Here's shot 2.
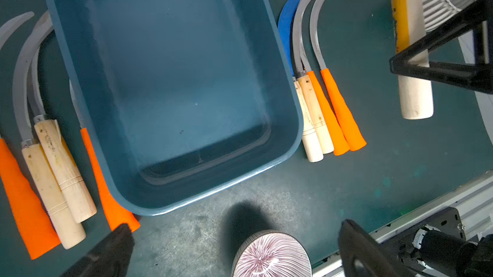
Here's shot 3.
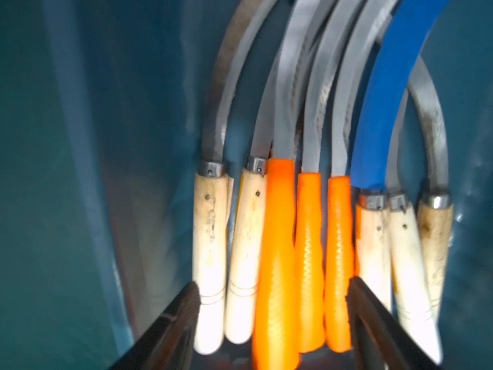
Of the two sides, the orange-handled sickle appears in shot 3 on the right.
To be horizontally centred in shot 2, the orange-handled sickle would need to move left.
